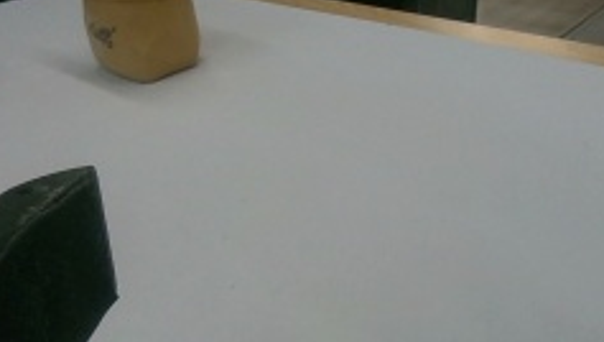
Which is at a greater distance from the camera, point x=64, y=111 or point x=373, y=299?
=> Looks like point x=64, y=111.
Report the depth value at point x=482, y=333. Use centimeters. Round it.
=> About 19 cm.
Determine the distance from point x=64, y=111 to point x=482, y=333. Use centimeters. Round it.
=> Around 31 cm, point to point.
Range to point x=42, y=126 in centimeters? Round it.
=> 36 cm.
